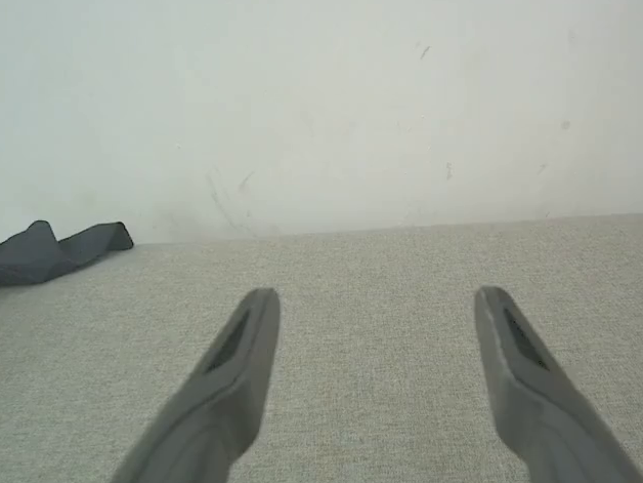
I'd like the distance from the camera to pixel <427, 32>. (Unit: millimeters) Looks like 473 mm.
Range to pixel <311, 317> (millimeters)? I'd say 336 mm.
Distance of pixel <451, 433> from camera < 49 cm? Yes.
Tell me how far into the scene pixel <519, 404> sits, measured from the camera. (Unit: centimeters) Its depth is about 7.1 cm.
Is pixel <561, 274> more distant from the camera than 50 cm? No.
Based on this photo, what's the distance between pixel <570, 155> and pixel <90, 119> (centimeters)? Estimated: 51.6 cm.
